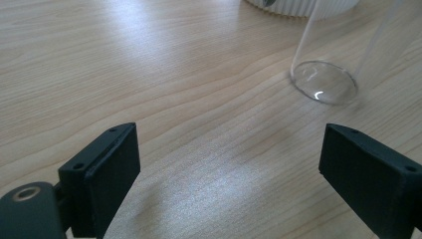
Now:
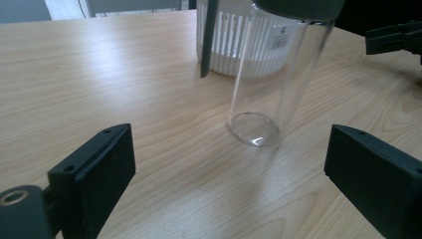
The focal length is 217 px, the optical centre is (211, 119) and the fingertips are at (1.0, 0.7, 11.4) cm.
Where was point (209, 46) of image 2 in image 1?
out of view
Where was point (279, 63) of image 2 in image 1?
out of view
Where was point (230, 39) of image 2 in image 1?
out of view
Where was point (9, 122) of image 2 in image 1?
[32, 73]
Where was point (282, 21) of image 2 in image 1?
out of view
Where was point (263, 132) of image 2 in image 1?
[336, 87]
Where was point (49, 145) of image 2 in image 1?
[76, 100]
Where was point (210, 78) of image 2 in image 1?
[259, 18]
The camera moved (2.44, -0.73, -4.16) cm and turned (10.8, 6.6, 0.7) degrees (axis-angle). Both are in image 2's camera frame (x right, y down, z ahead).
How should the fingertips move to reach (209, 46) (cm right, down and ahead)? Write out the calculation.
In image 1: out of view, so can't triangulate
Depth by eye ≈ 16.1 cm
Right of the camera = (x − centre x) × depth / focal length = (209 − 211) × 16.1 / 217 = -0.1 cm
Down from the camera = (y − centre y) × depth / focal length = (46 − 119) × 16.1 / 217 = -5.4 cm
From the fingertips = (right, down, depth) − fingertips = (-0.1, -5.4, 16.1) − (1.0, 0.7, 11.4) = (-1.1, -6.1, 4.7) cm
Between the fingers? no
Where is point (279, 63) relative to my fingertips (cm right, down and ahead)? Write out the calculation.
In image 1: out of view, so can't triangulate
Depth by eye ≈ 15.1 cm
Right of the camera = (x − centre x) × depth / focal length = (279 − 211) × 15.1 / 217 = 4.7 cm
Down from the camera = (y − centre y) × depth / focal length = (63 − 119) × 15.1 / 217 = -3.9 cm
From the fingertips = (right, down, depth) − fingertips = (4.7, -3.9, 15.1) − (1.0, 0.7, 11.4) = (3.7, -4.6, 3.7) cm
Between the fingers? no
